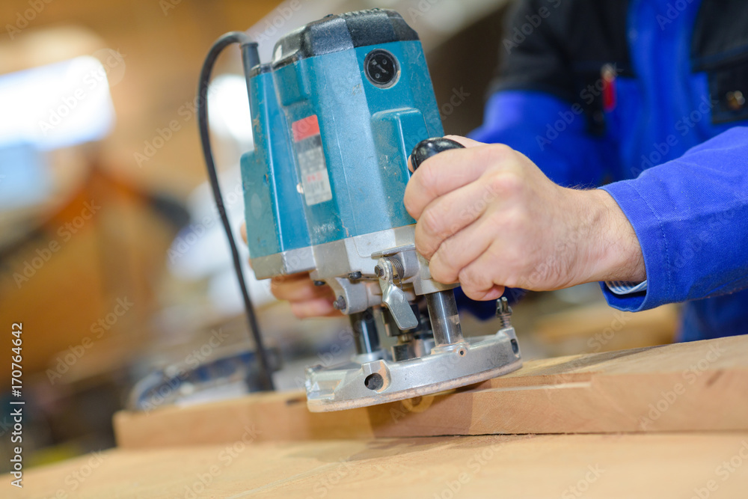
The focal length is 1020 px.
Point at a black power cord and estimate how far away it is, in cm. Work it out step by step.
Location: (212, 175)
Edges: (215, 40), (263, 387)
Apparent size = sqrt((263 - 215)**2 + (387 - 40)**2) = 350 px
Actual size ~ 32.0 cm
Distance from the camera = focal length * actual size / apparent size = 1020 * 32.0 / 350 = 93.3 cm
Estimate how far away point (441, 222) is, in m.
0.70
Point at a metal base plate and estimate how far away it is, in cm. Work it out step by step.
Location: (412, 374)
Edges: (307, 395), (518, 351)
Apparent size = sqrt((518 - 307)**2 + (395 - 351)**2) = 216 px
Actual size ~ 15.6 cm
Distance from the camera = focal length * actual size / apparent size = 1020 * 15.6 / 216 = 73.7 cm
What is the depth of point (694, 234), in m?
0.73
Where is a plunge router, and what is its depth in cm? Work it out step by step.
Location: (358, 206)
Edges: (310, 24), (409, 395)
Apparent size = sqrt((409 - 310)**2 + (395 - 24)**2) = 384 px
Actual size ~ 28.6 cm
Distance from the camera = focal length * actual size / apparent size = 1020 * 28.6 / 384 = 76.0 cm
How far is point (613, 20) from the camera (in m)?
1.05
